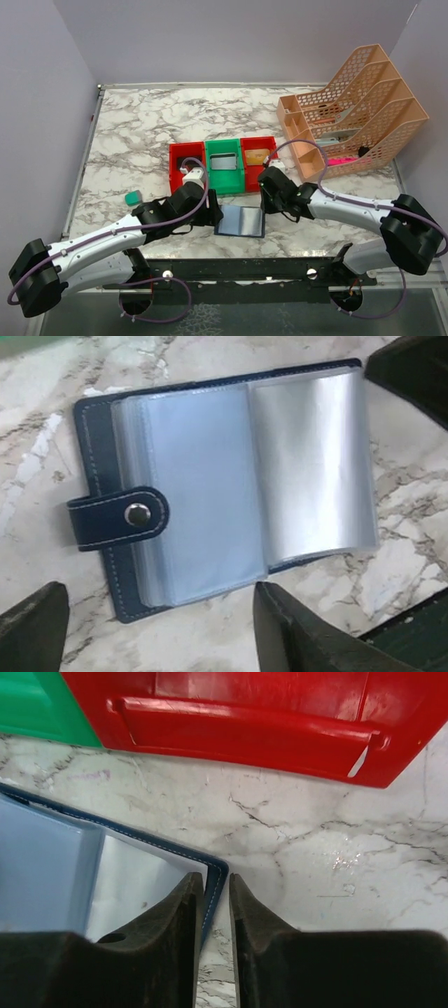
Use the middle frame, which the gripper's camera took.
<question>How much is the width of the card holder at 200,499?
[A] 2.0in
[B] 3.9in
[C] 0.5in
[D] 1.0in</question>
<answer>[B]</answer>
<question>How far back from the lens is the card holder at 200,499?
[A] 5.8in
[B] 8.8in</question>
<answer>[B]</answer>
